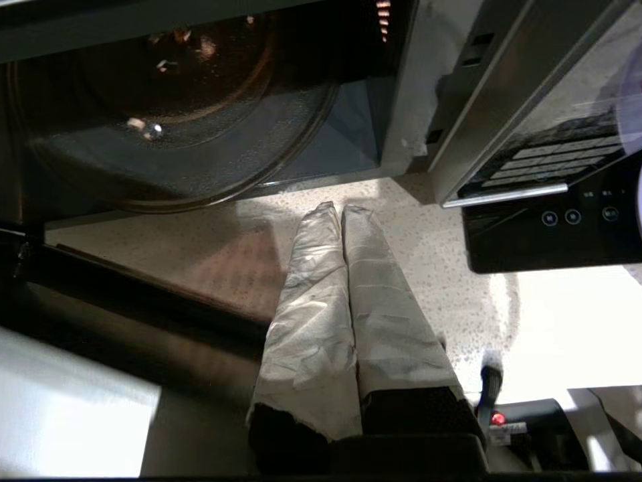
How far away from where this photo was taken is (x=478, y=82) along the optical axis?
0.732 ft

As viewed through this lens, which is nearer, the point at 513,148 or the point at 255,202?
the point at 513,148

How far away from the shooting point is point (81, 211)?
0.37 meters

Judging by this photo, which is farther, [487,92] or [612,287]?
[612,287]

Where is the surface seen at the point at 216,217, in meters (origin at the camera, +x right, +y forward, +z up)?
(-0.096, 0.395, 0.022)

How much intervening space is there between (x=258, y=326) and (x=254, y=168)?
0.14 meters

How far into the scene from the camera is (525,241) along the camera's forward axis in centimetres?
37.8

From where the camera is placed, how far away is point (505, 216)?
0.38m

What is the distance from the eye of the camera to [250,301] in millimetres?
383

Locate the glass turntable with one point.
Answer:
(169, 134)

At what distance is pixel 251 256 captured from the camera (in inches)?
15.32

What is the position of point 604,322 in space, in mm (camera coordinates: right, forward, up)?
(235, 370, -67)

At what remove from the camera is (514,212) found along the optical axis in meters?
0.38

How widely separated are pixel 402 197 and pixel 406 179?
0.66 inches

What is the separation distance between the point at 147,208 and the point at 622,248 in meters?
0.39

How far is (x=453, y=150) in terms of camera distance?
0.30 m

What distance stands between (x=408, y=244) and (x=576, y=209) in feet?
0.47

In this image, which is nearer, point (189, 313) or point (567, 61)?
point (567, 61)
